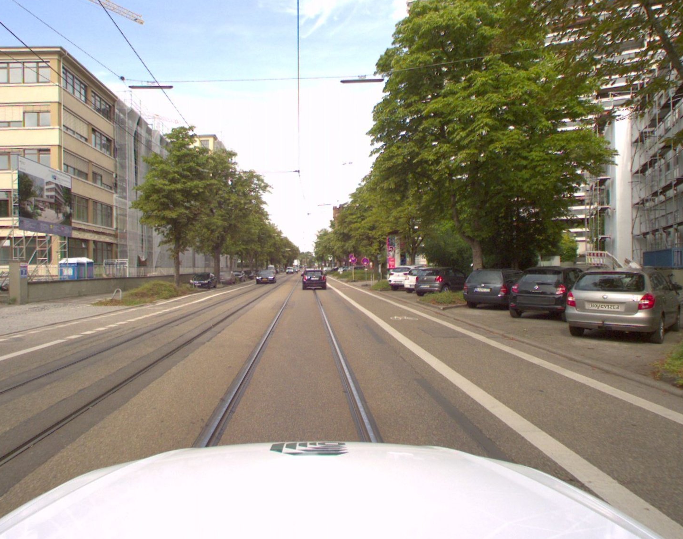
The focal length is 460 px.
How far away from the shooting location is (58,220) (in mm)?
23653

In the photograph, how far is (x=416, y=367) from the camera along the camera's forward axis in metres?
7.11

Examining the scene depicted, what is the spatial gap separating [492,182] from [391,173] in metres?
6.16

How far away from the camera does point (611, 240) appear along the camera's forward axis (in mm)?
35638

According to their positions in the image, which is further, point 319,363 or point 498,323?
point 498,323

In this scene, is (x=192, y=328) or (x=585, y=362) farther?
(x=192, y=328)

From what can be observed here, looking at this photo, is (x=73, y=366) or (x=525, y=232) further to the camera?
(x=525, y=232)

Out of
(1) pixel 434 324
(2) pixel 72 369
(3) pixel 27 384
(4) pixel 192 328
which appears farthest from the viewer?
(1) pixel 434 324

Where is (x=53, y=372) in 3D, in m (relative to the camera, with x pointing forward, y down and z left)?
(6.61, 1.55, 4.37)

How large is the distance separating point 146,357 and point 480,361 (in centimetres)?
560

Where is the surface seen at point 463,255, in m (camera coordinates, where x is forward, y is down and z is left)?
(36.39, -1.06, -9.22)

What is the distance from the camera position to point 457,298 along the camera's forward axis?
1905 cm

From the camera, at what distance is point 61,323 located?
45.9 feet

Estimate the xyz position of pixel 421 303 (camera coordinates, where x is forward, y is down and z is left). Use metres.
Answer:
(18.94, 1.36, -3.17)

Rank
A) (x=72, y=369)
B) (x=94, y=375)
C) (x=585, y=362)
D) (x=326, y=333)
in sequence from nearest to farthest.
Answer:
(x=94, y=375), (x=72, y=369), (x=585, y=362), (x=326, y=333)

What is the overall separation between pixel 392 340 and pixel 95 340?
642 cm

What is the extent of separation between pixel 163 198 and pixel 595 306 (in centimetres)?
2495

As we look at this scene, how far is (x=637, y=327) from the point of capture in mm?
9293

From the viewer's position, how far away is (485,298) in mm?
15943

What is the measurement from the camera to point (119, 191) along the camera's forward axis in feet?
165

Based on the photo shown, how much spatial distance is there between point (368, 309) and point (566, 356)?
9049mm

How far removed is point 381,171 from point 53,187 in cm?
1736

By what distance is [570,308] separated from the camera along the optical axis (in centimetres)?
1001
